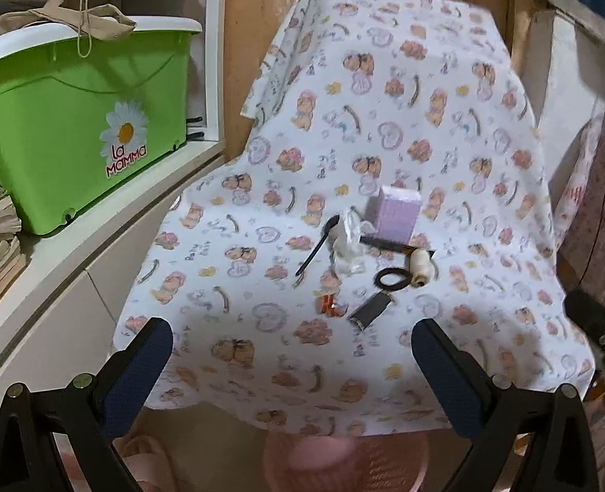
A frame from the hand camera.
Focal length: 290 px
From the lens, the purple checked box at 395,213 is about 324 millimeters away.
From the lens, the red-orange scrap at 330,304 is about 271 millimeters away.
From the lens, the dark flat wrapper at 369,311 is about 261 millimeters away.
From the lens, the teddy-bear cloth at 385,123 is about 314 millimeters away.
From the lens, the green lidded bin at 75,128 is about 256 millimeters away.
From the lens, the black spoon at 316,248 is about 325 millimeters away.
